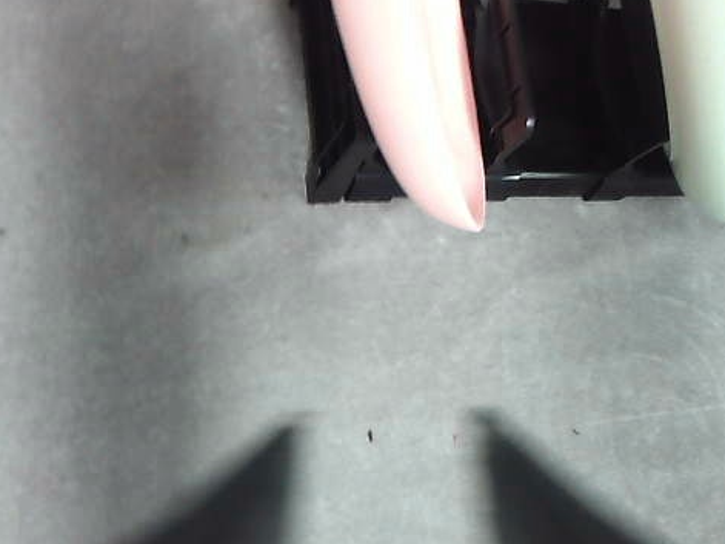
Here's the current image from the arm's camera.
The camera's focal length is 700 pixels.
* **the pink plate at column 402, row 48 distance from viewpoint:** 23 centimetres
* **the surface at column 23, row 540 depth value:** 27 centimetres
* **range to the surface at column 385, row 452:** 32 centimetres
* **closer to viewer the surface at column 36, row 473 vs the surface at column 581, row 14:** the surface at column 36, row 473
